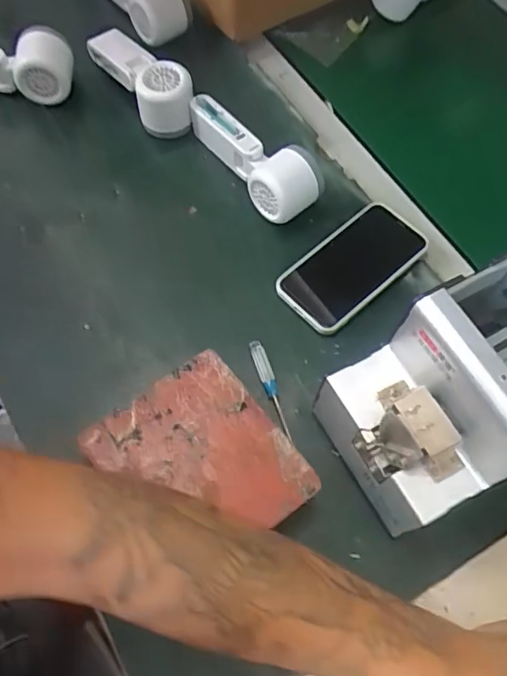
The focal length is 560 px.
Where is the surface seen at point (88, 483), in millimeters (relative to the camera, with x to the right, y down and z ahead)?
(-85, 75, 280)

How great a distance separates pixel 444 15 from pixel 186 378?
631 millimetres

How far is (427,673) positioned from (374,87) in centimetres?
76.0

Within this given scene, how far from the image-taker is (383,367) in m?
0.41

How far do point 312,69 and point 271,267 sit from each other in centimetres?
32.8

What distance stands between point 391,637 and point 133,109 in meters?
0.58

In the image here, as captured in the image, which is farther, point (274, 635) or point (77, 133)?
point (77, 133)

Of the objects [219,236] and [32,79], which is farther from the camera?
[32,79]

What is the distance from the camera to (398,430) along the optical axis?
38.3 centimetres

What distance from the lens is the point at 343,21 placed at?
26.99 inches

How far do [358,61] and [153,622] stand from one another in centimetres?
70.9

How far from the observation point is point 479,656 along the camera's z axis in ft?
1.02

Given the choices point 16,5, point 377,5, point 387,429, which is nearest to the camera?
point 387,429

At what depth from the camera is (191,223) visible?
22.37 inches

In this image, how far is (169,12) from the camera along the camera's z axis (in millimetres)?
657

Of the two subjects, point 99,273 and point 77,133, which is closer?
point 99,273

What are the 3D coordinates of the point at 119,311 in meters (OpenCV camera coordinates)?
(-0.126, -0.024, 0.521)

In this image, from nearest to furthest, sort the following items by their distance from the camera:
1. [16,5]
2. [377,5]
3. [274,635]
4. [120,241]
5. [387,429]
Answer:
[274,635]
[387,429]
[120,241]
[377,5]
[16,5]

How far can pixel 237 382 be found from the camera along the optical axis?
0.45 metres

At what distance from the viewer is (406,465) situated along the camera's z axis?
14.86 inches

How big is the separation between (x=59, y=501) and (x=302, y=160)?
0.40 m

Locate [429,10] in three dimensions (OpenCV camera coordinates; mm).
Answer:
(222, -414, 735)

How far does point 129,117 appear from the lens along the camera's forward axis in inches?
24.93
